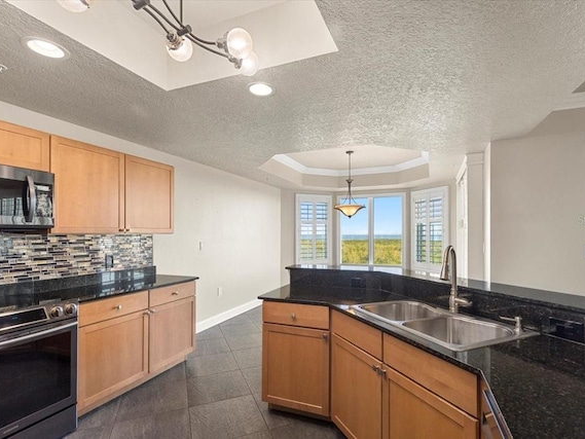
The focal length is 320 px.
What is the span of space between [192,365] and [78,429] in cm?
112

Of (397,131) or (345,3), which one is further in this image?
(397,131)

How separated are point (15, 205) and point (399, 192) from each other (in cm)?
609

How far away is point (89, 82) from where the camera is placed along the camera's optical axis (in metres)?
2.04

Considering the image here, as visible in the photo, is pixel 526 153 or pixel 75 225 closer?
pixel 75 225

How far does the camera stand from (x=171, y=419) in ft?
7.68

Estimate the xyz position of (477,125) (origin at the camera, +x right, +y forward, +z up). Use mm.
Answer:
(1620, 2716, 818)

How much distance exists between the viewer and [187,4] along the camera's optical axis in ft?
5.77

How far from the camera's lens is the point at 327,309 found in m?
2.18

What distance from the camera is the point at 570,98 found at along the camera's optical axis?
2.73 meters

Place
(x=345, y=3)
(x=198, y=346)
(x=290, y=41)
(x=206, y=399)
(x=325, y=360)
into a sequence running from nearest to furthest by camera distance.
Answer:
(x=345, y=3) → (x=290, y=41) → (x=325, y=360) → (x=206, y=399) → (x=198, y=346)

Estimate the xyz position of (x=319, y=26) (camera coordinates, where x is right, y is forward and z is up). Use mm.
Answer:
(142, 1658, 1019)

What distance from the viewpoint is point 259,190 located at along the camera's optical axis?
5939mm

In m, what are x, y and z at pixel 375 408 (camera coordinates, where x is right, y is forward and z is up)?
(0.45, 1.70, -1.02)

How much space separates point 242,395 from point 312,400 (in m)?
0.75

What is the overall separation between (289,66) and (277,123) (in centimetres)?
99

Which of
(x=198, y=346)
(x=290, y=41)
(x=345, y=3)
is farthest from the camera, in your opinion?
(x=198, y=346)

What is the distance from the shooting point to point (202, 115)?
8.37ft

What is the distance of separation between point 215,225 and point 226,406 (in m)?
2.66

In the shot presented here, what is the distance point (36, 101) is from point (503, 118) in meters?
3.61

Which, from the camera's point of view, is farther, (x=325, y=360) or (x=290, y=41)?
(x=325, y=360)

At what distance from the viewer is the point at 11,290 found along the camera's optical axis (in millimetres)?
2391

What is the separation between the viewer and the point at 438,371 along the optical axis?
1267 millimetres
